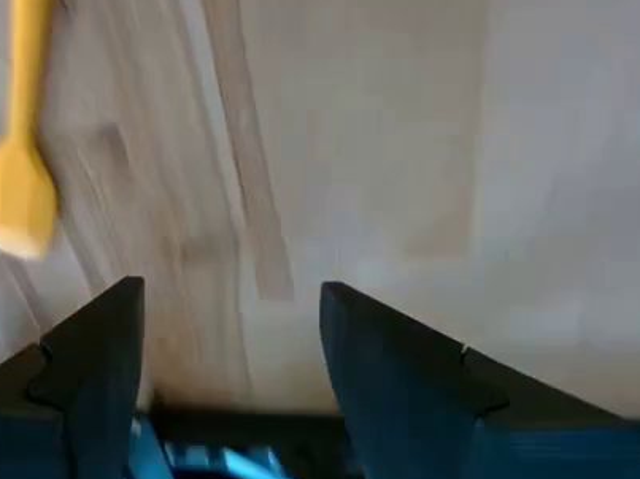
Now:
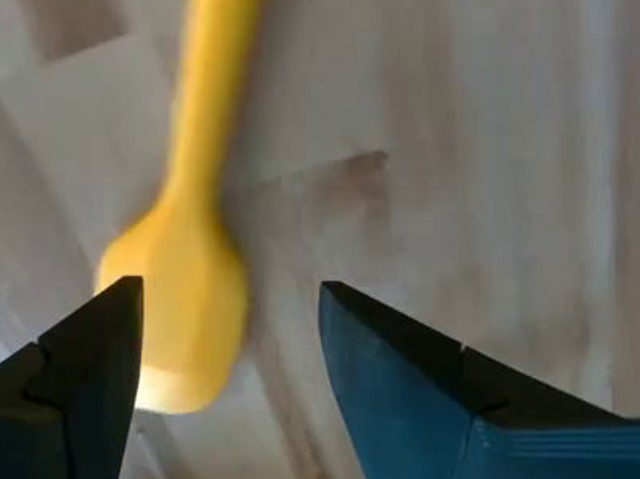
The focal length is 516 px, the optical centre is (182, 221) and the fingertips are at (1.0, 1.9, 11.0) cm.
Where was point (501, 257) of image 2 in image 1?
[186, 194]
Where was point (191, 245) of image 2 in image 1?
[18, 158]
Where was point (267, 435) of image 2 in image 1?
[79, 279]
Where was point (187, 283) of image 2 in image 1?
[18, 179]
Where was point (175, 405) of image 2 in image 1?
[24, 251]
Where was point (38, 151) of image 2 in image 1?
out of view
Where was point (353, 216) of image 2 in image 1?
[107, 158]
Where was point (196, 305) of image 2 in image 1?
[23, 192]
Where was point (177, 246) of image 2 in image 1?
[16, 160]
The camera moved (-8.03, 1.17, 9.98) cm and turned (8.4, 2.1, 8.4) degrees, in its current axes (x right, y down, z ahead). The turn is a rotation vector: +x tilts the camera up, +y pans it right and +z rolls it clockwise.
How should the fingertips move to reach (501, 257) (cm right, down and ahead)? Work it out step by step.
Match in image 1: (186, 194)
Lens distortion: small
Corrected for the turn = (186, 194) rotated by (-8.4, -2.1, -8.4) degrees = (169, 271)
Disparity in x = 169 − 501 = -332 px
Pixels from centre = 169 − 182 = -13 px
Depth = (focal length × move right − pixels from centre × move ahead) ÷ disparity = (516 × (-8.03) − (-13) × 9.98) ÷ (-332) = (-4143.48 − (-129.74)) ÷ (-332) = -4013.74 ÷ (-332) = 12.1 cm
Right of the camera = (x − centre x) × depth ÷ focal length = (501 − 182) × 12.1 ÷ 516 = 7.5 cm
Down from the camera = (y − centre y) × depth ÷ focal length = (257 − 221) × 12.1 ÷ 516 = 0.8 cm
From the fingertips = (right, down, depth) − fingertips = (7.5, 0.8, 12.1) − (1.0, 1.9, 11.0) = (6.5, -1.1, 1.1) cm
Is that point where the fingertips would close? no
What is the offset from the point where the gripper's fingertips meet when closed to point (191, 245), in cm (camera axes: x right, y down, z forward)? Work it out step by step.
Match in image 1: (18, 158)
Lens distortion: small
Corrected for the turn = (18, 158) rotated by (-8.4, -2.1, -8.4) degrees = (-4, 260)
Disparity in x = -4 − 191 = -195 px
Pixels from centre = -4 − 182 = -186 px
Depth = (focal length × move right − pixels from centre × move ahead) ÷ disparity = (516 × (-8.03) − (-186) × 9.98) ÷ (-195) = (-4143.48 − (-1856.28)) ÷ (-195) = -2287.2 ÷ (-195) = 11.7 cm
Right of the camera = (x − centre x) × depth ÷ focal length = (191 − 182) × 11.7 ÷ 516 = 0.2 cm
Down from the camera = (y − centre y) × depth ÷ focal length = (245 − 221) × 11.7 ÷ 516 = 0.5 cm
From the fingertips = (right, down, depth) − fingertips = (0.2, 0.5, 11.7) − (1.0, 1.9, 11.0) = (-0.8, -1.4, 0.7) cm
Is that point where the fingertips would close? maybe
